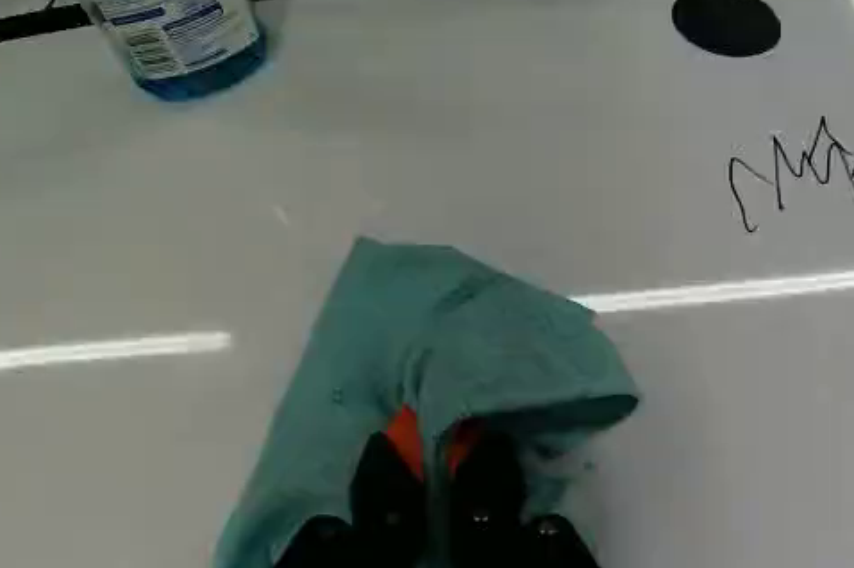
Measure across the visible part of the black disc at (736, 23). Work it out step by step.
Real span ≈ 9.0 cm
Edges: (672, 10), (779, 32)
Span in the image = √((779 − 672)² + (32 − 10)²) = 109 px
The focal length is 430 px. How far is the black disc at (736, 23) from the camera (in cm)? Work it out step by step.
Depth = focal length × real span ÷ span in the image = 430 × 9.0 ÷ 109 = 35.5 cm
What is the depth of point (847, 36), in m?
0.347
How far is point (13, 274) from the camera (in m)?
0.296
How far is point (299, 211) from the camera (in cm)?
30.6
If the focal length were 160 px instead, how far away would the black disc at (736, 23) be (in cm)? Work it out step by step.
Depth = focal length × real span ÷ span in the image = 160 × 9.0 ÷ 109 = 13.2 cm
